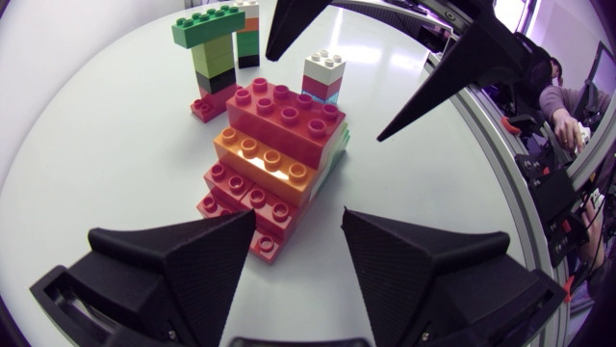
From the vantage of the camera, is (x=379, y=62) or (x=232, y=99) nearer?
(x=232, y=99)

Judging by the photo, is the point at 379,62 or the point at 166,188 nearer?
the point at 166,188

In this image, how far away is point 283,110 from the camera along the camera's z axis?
4.27 inches

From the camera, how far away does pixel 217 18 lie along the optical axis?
5.95 inches

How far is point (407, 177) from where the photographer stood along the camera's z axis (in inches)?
7.52

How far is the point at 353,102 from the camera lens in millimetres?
257

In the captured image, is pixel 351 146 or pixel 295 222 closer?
pixel 295 222

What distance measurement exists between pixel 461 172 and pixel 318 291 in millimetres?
205

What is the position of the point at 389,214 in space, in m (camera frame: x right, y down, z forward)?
(0.076, 0.047, 0.166)

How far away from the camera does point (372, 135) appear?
0.22 metres

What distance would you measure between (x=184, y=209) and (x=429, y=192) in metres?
0.22

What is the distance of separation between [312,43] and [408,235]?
0.39 metres

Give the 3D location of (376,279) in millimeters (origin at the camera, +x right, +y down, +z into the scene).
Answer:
(34, 53, 80)

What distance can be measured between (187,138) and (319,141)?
6.12 inches

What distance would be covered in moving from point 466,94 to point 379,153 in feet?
0.71

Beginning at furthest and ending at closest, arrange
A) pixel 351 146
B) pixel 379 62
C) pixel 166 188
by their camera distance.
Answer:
1. pixel 379 62
2. pixel 351 146
3. pixel 166 188

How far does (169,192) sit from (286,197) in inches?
4.35

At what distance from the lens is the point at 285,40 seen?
107 mm

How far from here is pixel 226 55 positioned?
185 millimetres

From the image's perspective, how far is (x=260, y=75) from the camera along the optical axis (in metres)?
0.28

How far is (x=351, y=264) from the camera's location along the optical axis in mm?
138

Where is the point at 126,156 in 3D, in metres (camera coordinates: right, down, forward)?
(-0.180, 0.000, 0.178)

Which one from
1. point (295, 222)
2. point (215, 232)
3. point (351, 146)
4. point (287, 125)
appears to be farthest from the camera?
point (351, 146)
